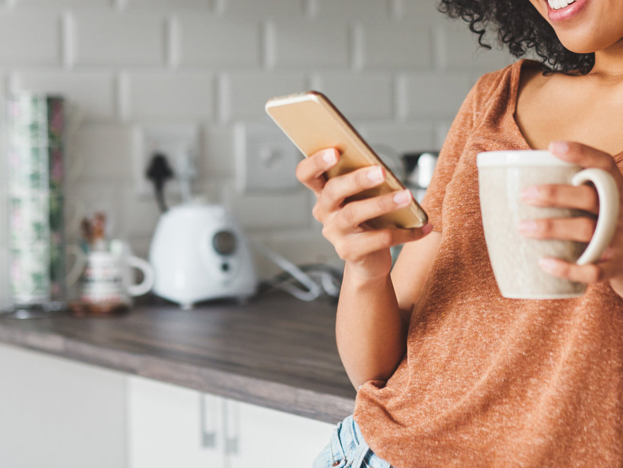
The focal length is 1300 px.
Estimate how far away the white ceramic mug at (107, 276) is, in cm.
210.4
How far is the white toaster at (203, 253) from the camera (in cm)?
218.8
